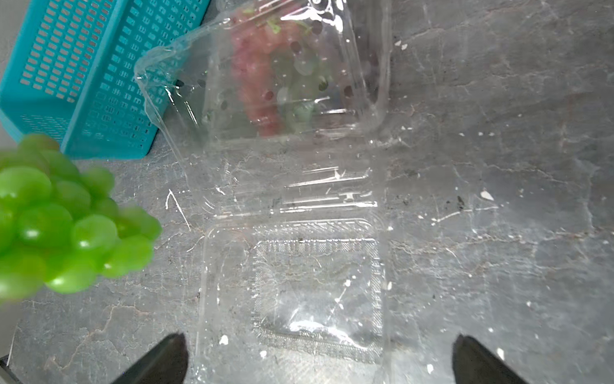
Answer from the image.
Compare the depth of the point at (408,67) and the point at (601,250); which is closer to the camera?
Answer:
The point at (601,250)
Is the point at (115,53) more than 6 inches from where the picture was taken? Answer yes or no.
Answer:
Yes
Please tell me whether the point at (459,195) or the point at (290,382) is farther from the camera.
Answer:
The point at (290,382)
what depth is the point at (596,92) at
Measure in inches.
Answer:
7.2 inches
In three-dimensional space, how far apart are the point at (115,53) and the point at (596,92) in inches?
Answer:
17.3 inches
Camera distance of the point at (292,139) in inches?
Answer:
11.5 inches
